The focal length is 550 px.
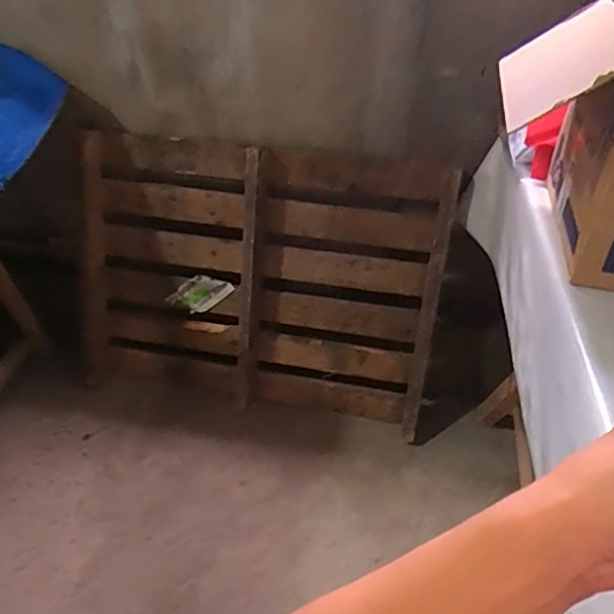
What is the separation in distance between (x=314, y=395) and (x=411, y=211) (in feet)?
1.88

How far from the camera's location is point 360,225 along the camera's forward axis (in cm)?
138.9

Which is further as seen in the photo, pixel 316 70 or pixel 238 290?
pixel 238 290

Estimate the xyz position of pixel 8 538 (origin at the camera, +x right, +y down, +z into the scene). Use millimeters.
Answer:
(-680, 527, 1241)

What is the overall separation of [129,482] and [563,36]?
1.29m

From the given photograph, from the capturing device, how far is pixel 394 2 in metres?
1.18

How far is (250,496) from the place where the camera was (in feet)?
4.46

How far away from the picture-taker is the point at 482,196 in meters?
1.26

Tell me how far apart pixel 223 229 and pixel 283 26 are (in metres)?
0.50

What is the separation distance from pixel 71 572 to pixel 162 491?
262 millimetres

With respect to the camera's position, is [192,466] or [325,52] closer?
[325,52]

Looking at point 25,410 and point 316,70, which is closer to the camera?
point 316,70

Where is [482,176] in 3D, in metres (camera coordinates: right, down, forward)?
(0.395, -0.294, 1.254)

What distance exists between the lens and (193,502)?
53.31 inches

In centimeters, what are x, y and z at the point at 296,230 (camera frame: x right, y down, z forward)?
(-2.7, -19.5, 140.5)

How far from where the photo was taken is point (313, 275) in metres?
1.44

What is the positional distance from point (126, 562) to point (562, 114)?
4.108ft

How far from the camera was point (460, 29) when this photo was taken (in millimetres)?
1177

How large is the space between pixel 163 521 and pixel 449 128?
112.6cm

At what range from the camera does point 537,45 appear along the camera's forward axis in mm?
829

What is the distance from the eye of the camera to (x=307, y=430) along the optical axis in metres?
1.52
